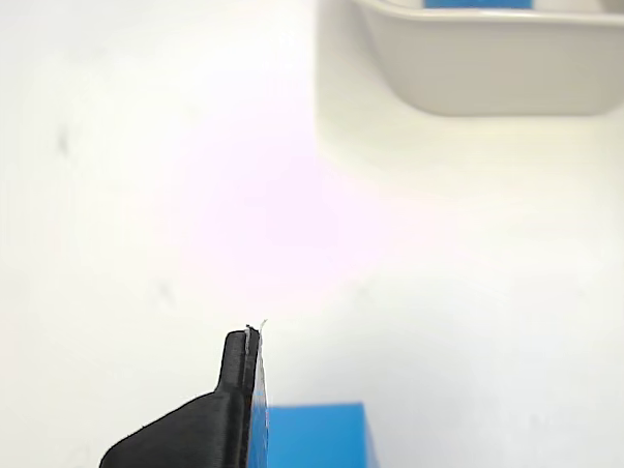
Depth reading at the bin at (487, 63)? 326 millimetres
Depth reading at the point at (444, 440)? 294 millimetres
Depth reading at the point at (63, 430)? 319 millimetres
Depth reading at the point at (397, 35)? 314 millimetres
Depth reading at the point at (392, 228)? 352 millimetres
